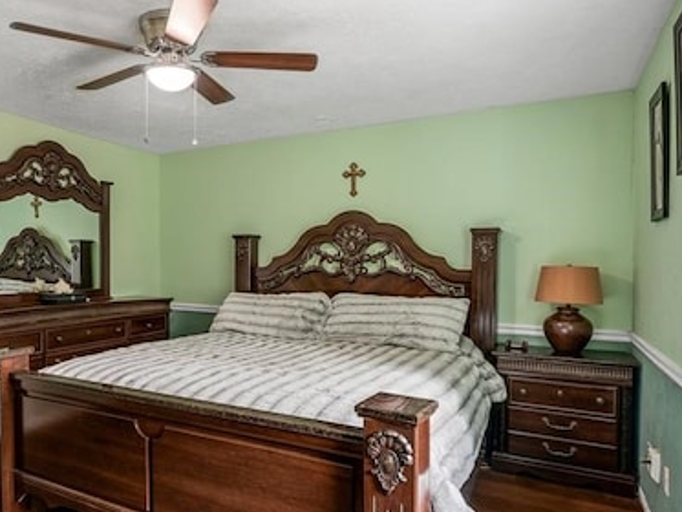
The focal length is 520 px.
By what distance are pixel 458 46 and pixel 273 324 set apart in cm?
212

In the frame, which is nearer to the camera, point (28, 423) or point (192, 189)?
point (28, 423)

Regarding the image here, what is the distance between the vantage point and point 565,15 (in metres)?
2.50

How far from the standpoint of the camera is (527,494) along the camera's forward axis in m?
3.08

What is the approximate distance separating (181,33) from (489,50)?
1.63 m

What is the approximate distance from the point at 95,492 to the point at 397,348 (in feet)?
6.34

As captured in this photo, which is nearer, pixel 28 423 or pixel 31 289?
pixel 28 423

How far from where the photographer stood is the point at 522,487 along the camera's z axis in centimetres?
318

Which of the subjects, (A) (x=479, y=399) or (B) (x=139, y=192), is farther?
(B) (x=139, y=192)

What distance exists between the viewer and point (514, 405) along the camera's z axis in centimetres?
332

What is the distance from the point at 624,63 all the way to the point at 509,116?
0.80 meters

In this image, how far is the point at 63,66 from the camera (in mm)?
2700

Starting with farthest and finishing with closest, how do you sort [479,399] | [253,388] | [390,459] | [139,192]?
[139,192] > [479,399] > [253,388] > [390,459]

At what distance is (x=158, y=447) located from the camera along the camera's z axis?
202 cm

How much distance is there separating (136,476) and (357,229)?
254 centimetres

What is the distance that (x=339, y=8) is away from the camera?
2272 millimetres

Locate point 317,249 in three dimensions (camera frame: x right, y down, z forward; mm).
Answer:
(-215, -48, 4245)

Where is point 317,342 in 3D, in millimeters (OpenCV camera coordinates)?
(-176, 583, 3499)

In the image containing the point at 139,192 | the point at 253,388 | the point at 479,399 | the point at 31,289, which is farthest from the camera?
the point at 139,192

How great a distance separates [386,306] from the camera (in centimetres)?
363

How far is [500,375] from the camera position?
3.33 meters

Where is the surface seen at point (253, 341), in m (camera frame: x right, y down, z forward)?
(-0.62, 0.59, 3.53)

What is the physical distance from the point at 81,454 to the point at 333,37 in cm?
227
